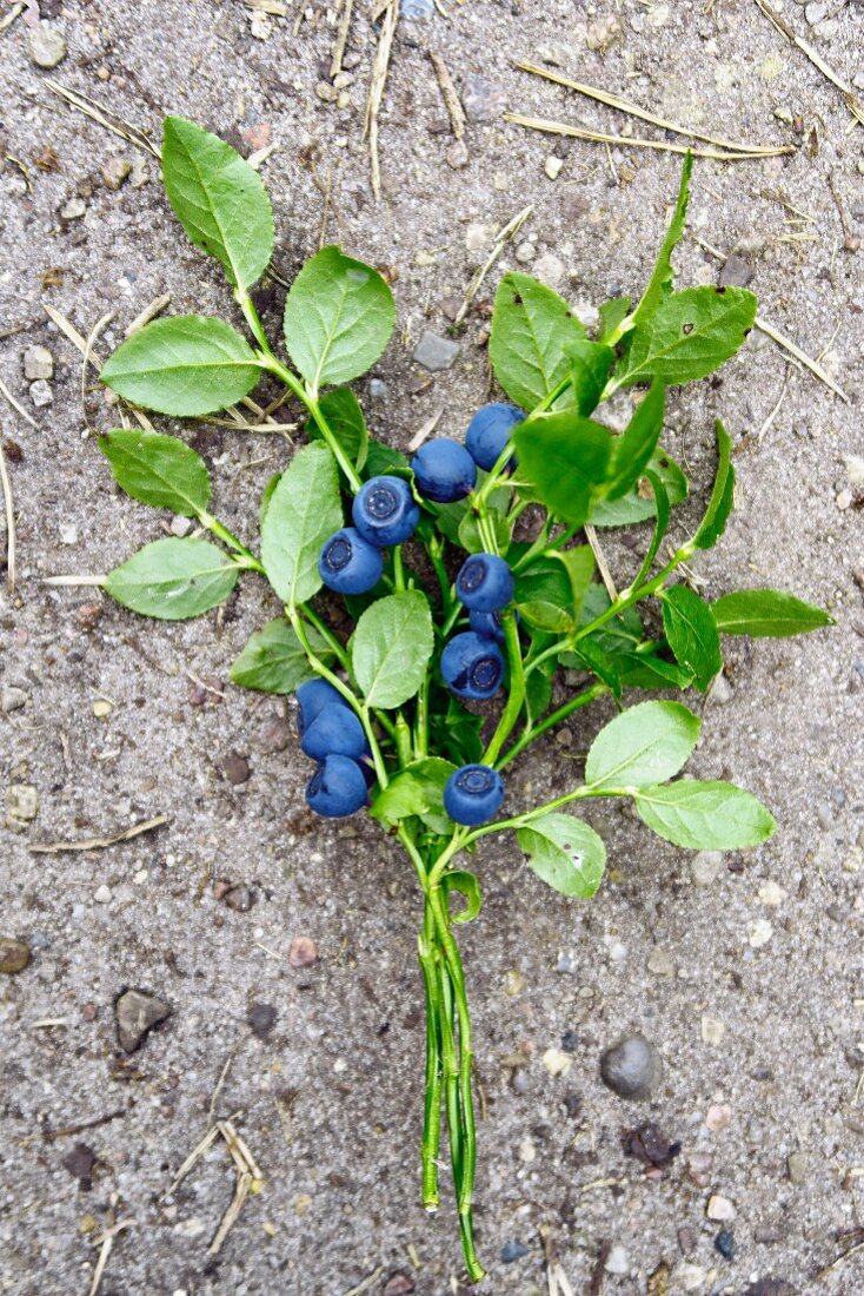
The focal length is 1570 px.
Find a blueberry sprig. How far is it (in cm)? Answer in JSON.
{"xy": [450, 569], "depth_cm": 22.0}
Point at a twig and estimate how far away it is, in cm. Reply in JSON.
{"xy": [633, 139], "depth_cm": 22.8}
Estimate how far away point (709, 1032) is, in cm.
22.5
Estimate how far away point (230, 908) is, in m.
0.219
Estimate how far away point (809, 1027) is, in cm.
22.7
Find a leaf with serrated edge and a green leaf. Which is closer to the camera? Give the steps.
Leaf with serrated edge: pixel (218, 199), depth ≈ 20.9 cm
Green leaf: pixel (666, 250), depth ≈ 18.1 cm
Compare the depths: 18.1 < 20.9
Closer to the camera: green leaf
